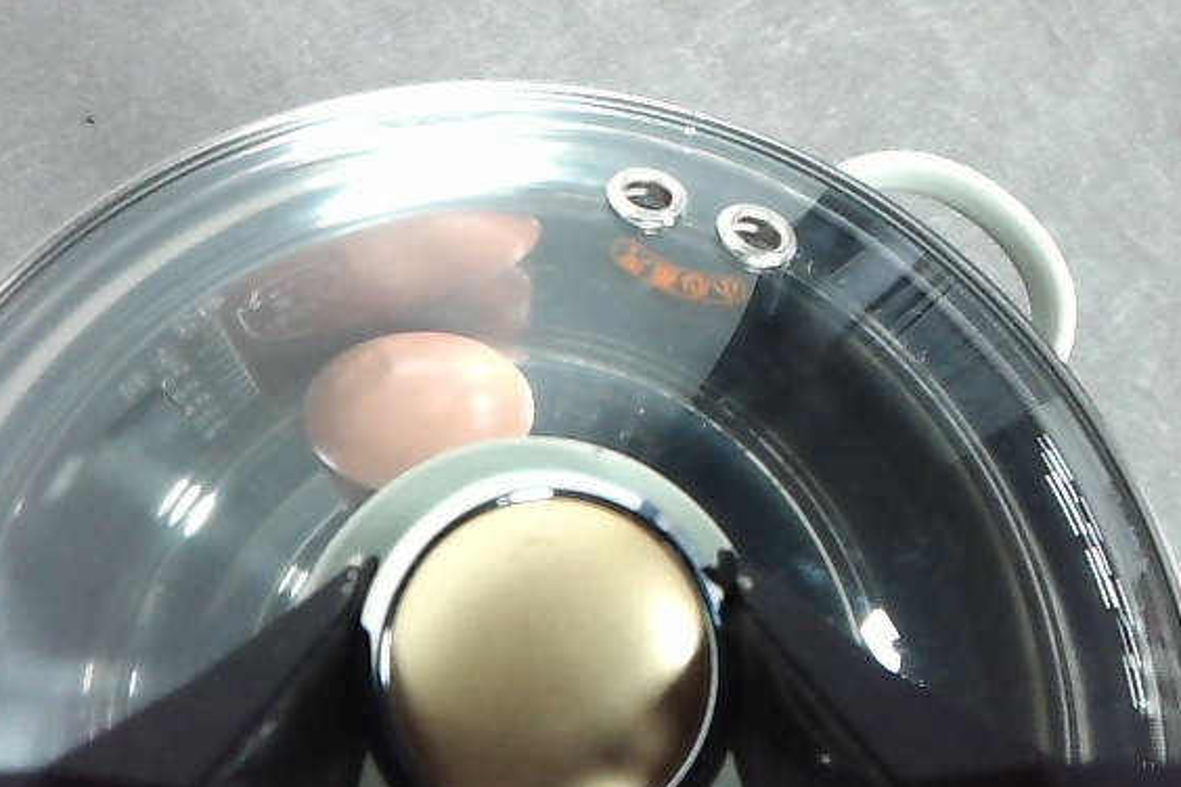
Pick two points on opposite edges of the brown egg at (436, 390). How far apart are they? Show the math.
Real size: about 5.0 cm
Edges: (308, 438), (513, 363)
Apparent size = sqrt((513 - 308)^2 + (438 - 363)^2) = 218 px
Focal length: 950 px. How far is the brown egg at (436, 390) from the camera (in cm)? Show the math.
Depth = focal length * real size / apparent size = 950 * 5.0 / 218 = 21.8 cm
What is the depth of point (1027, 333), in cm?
19.8
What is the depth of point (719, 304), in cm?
20.5
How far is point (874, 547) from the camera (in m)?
0.219
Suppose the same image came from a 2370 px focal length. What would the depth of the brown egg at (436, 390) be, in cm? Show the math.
Depth = focal length * real size / apparent size = 2370 * 5.0 / 218 = 54.4 cm
